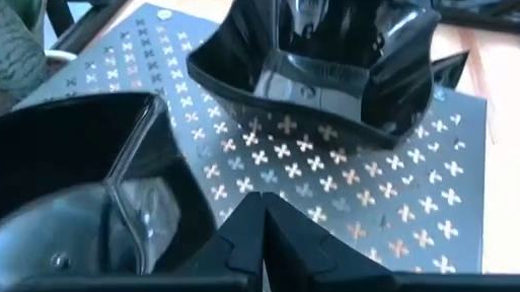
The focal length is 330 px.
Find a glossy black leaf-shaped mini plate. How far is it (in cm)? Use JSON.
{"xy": [343, 78], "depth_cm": 17.1}
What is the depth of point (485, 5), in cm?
43.4
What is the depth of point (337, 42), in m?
0.171
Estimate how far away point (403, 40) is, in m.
0.150
